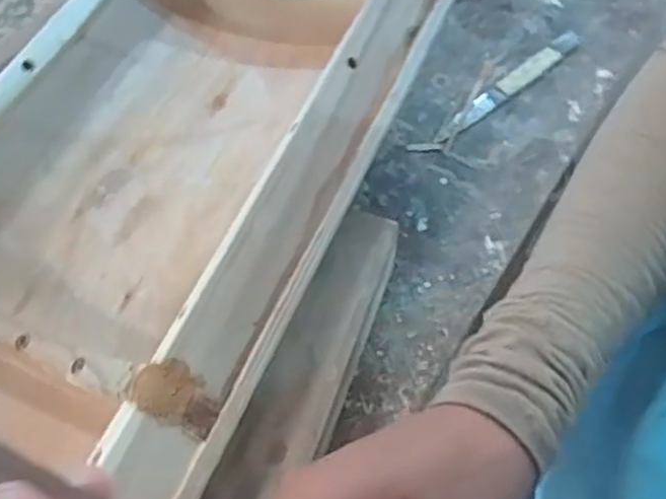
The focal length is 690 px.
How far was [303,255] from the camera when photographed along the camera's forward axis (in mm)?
393

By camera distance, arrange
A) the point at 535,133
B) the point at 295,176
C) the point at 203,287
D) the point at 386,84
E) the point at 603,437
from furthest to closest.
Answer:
the point at 535,133
the point at 386,84
the point at 295,176
the point at 203,287
the point at 603,437

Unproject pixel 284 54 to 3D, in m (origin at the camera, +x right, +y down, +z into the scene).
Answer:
(-0.042, -0.168, 0.583)

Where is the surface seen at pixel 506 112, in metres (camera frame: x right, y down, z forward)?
(0.144, -0.115, 0.575)

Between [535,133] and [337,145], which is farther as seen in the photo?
[535,133]

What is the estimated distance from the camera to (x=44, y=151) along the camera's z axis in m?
0.520

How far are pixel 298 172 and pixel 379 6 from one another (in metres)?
0.145

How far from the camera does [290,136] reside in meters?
0.409

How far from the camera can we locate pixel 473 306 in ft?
1.633

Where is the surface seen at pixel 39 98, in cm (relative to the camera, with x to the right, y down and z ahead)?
(-23.4, -11.9, 53.1)

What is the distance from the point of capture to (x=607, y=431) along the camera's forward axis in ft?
1.067

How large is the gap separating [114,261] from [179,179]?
0.079 metres

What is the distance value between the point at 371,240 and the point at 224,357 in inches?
5.29

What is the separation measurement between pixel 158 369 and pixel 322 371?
0.351 feet

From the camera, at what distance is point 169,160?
530 mm

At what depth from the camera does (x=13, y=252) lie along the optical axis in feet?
1.599

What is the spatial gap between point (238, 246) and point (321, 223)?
0.178ft

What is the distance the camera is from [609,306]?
285 millimetres

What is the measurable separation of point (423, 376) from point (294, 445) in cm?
11.9

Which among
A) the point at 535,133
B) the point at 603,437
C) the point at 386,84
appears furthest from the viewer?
the point at 535,133

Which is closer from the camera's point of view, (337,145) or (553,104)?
(337,145)

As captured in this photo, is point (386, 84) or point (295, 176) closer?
point (295, 176)

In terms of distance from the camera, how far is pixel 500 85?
58.6cm
